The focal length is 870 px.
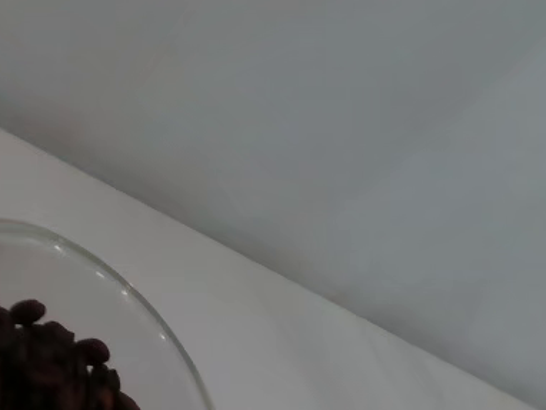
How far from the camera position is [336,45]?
444mm

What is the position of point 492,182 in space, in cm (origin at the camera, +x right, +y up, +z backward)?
(14.1, 1.4, -58.2)

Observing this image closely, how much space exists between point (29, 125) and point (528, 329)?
19.36 inches

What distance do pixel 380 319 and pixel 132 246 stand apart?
0.953 feet

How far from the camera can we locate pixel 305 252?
22.30 inches

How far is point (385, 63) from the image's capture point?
0.467 meters

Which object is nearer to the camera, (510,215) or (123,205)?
(123,205)

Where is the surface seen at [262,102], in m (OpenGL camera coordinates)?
(-0.006, 0.053, -0.455)

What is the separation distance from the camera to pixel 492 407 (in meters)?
0.749

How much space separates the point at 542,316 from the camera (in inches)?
29.08

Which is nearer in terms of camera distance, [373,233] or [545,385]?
[373,233]

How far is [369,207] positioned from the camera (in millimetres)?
556

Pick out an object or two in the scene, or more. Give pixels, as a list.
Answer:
- glass [187,392]

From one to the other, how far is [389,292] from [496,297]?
10.5 centimetres

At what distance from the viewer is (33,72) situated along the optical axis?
39.0 centimetres

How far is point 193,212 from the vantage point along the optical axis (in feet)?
1.635

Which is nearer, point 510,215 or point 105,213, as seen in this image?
point 105,213

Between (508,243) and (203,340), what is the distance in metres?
0.305
